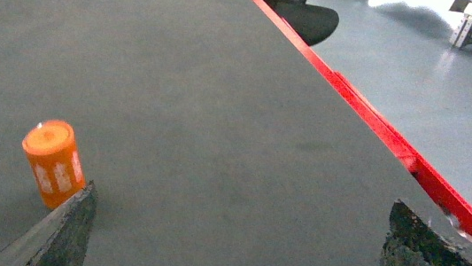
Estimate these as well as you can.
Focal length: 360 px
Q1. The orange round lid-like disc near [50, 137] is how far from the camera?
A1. Roughly 321 millimeters.

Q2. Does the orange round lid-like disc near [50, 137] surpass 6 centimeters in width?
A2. no

